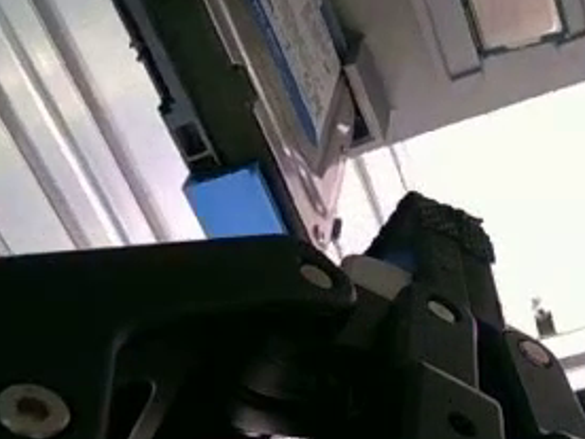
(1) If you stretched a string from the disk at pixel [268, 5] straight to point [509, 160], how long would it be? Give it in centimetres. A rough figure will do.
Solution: Around 16 centimeters
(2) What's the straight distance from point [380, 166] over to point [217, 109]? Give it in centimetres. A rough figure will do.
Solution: Around 18 centimeters
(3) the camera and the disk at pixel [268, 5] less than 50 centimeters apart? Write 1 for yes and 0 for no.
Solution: 1
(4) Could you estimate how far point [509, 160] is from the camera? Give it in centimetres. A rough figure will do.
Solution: Around 37 centimeters
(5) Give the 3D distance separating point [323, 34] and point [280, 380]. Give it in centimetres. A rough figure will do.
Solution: Around 21 centimeters
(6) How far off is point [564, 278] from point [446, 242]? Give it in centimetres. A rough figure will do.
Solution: Around 26 centimeters
